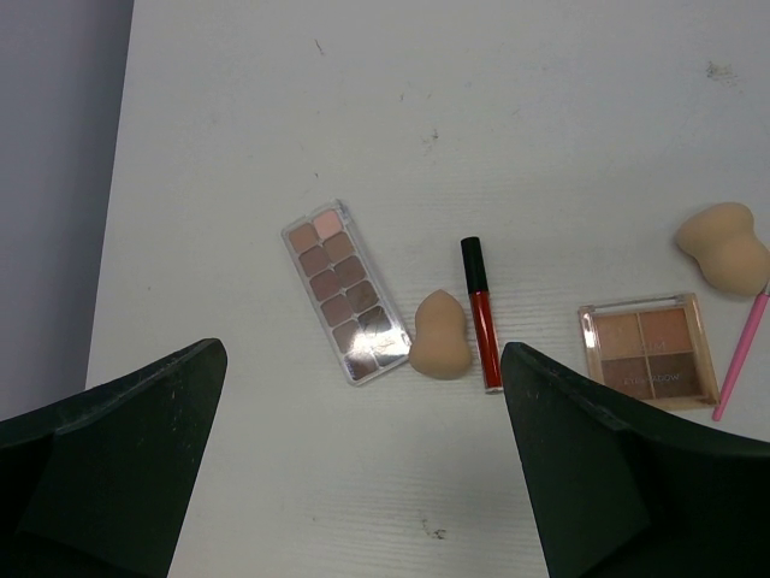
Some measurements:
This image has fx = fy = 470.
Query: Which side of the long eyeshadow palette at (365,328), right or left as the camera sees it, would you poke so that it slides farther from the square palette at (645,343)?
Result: right
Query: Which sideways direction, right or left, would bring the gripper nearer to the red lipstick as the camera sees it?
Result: right
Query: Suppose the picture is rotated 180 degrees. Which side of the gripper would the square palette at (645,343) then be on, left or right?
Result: left
